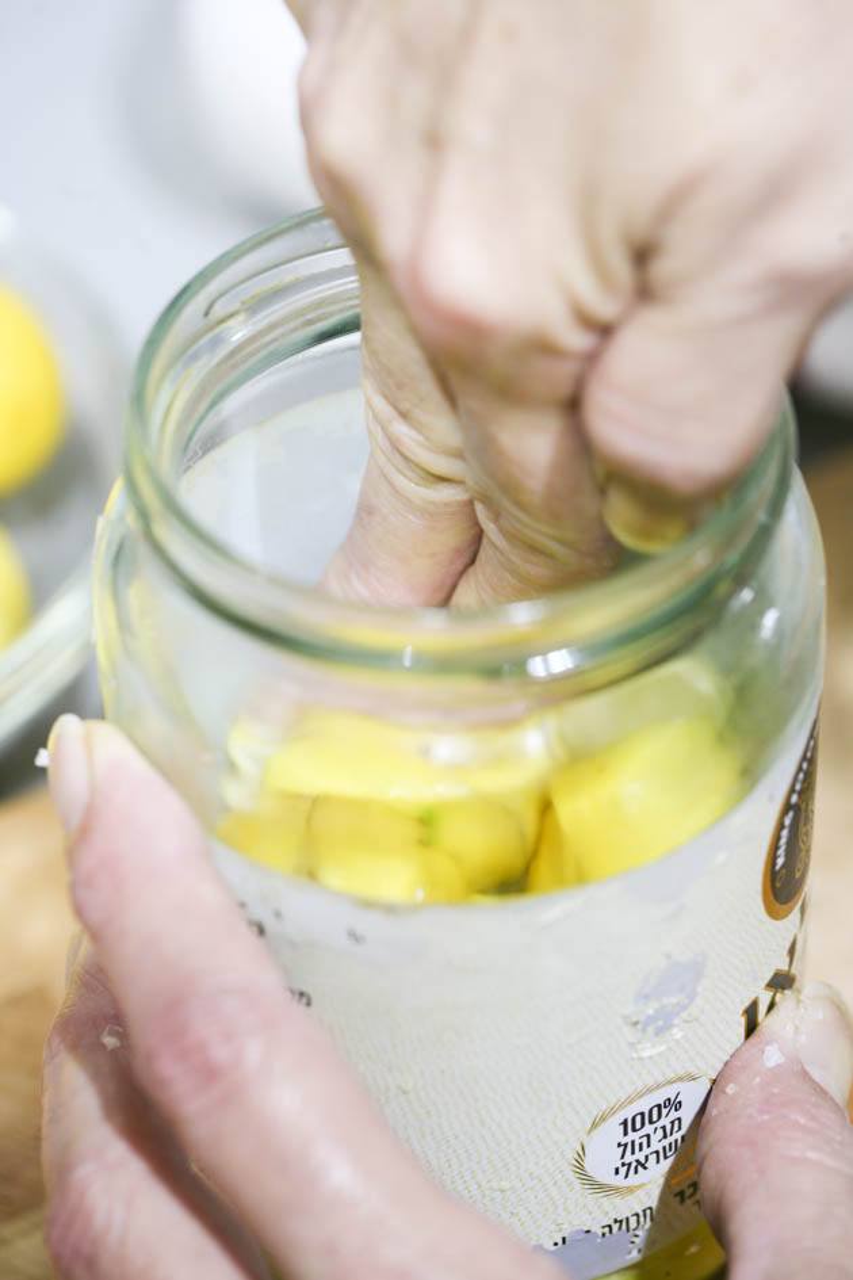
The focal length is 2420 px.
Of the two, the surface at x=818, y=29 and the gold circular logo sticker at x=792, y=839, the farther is the gold circular logo sticker at x=792, y=839.
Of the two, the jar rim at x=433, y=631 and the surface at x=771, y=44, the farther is the jar rim at x=433, y=631.
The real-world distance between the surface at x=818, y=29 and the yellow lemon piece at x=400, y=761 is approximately 10.9 centimeters.
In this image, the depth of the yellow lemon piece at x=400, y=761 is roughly 31.3 centimeters.
